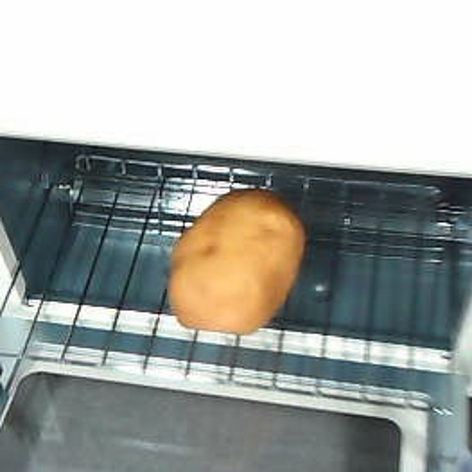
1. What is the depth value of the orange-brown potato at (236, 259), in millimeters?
Its depth is about 399 millimeters.
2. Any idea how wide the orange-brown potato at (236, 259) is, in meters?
Close to 0.06 meters.
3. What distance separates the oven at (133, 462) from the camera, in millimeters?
The depth is 480 millimeters.
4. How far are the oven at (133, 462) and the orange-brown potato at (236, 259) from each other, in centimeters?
15 centimeters
